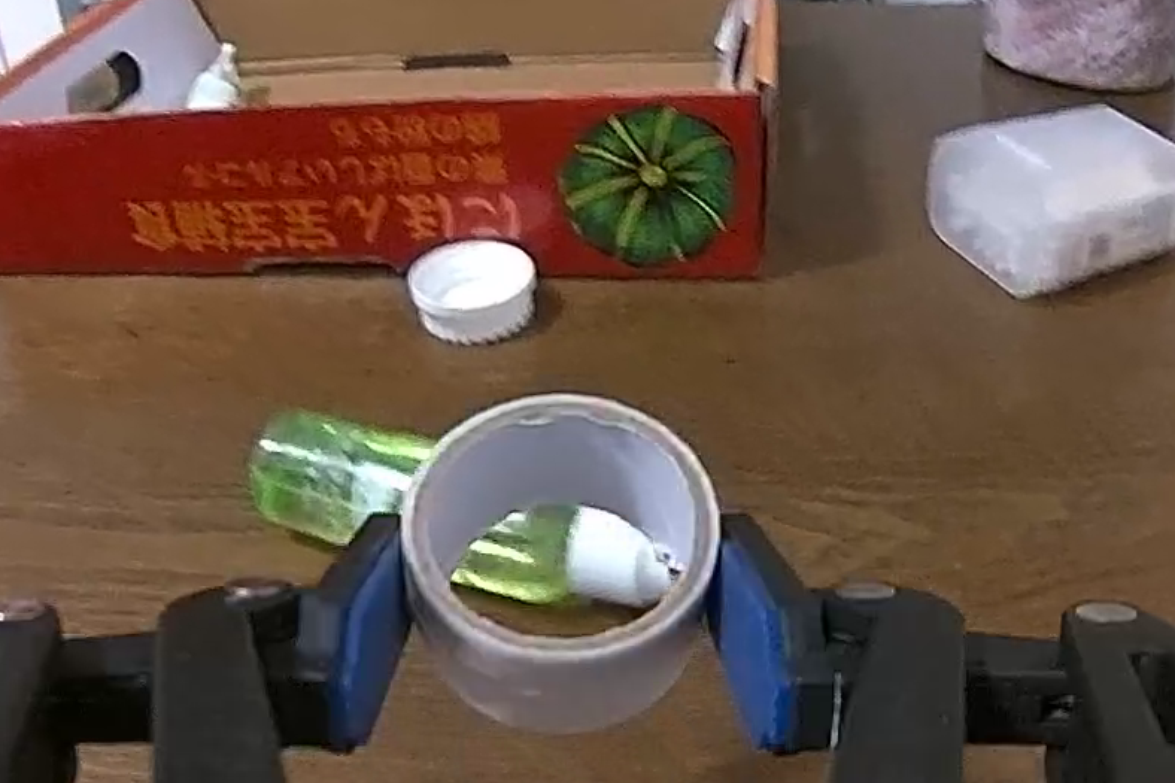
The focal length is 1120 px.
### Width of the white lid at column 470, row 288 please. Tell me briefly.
4.4 cm or so.

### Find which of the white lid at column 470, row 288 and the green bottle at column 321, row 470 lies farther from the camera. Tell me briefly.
Looks like the white lid.

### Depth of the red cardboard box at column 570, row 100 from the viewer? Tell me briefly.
Estimated at 36.4 cm.

